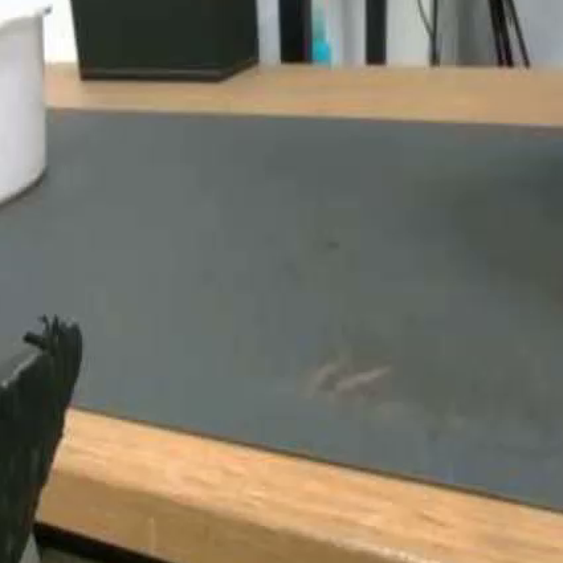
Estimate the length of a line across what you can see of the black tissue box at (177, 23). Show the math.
Physical size ≈ 22.6 cm
Edge pixels: (74, 30), (256, 19)
Size in the image = √((256 − 74)² + (30 − 19)²) = 182 px
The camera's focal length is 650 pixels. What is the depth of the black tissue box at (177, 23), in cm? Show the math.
Distance from the camera = focal length × physical size ÷ size in the image = 650 × 22.6 ÷ 182 = 80.7 cm
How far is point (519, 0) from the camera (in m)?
2.73
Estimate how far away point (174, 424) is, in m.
0.25
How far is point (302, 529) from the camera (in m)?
0.21
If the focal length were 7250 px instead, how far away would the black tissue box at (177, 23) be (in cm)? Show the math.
Distance from the camera = focal length × physical size ÷ size in the image = 7250 × 22.6 ÷ 182 = 900.3 cm
